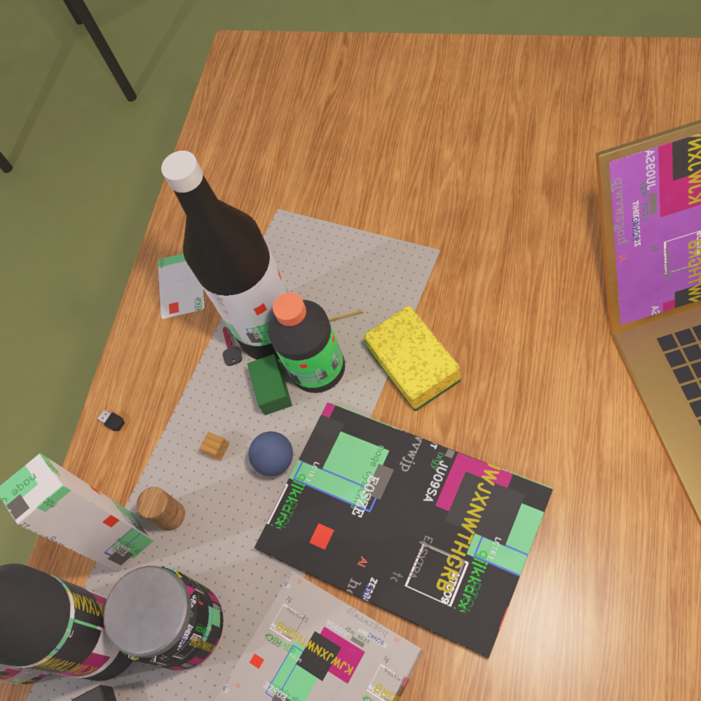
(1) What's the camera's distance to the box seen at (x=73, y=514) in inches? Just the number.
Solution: 28.3
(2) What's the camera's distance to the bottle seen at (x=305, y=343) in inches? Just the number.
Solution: 31.8
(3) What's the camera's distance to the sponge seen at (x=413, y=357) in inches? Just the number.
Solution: 33.8
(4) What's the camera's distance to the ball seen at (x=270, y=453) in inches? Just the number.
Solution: 32.6
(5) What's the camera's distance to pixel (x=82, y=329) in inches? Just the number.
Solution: 75.5
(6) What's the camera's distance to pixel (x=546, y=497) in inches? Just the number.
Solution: 31.4
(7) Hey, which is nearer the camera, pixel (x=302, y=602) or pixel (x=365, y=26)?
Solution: pixel (x=302, y=602)
